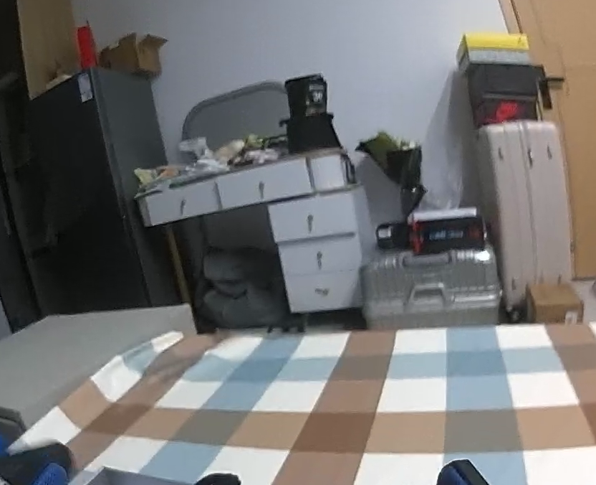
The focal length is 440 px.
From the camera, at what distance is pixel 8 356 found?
2.003 ft

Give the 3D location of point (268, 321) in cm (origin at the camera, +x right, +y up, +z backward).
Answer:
(-13.1, -34.7, -193.4)

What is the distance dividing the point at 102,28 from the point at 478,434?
284.4 centimetres

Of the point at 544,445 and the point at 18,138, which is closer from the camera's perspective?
the point at 544,445

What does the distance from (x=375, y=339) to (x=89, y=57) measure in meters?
2.354

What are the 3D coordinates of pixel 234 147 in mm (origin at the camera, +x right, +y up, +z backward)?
(-270, 426, -1919)

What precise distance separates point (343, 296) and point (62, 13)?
243.8cm

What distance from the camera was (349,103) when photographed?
205.3 centimetres

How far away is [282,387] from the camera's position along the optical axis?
1.499 feet

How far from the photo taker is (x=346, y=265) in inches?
68.64

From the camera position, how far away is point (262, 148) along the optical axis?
1881 mm

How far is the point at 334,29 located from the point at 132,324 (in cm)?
183.9

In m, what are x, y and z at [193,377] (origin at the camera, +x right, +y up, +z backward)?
(-0.129, -0.166, -0.519)

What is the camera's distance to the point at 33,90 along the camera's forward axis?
204.2cm

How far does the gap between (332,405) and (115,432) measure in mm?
233

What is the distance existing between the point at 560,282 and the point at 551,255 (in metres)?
0.106

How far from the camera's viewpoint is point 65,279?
2.179 m

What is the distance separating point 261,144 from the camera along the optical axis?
1.894m

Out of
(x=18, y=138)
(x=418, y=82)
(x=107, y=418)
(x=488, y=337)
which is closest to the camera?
(x=107, y=418)

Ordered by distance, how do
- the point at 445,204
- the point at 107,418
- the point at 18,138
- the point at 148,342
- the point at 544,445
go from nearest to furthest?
the point at 544,445 → the point at 107,418 → the point at 148,342 → the point at 445,204 → the point at 18,138

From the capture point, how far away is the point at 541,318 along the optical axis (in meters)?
1.236

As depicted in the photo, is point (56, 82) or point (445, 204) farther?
point (56, 82)

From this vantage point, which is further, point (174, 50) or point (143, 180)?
point (174, 50)
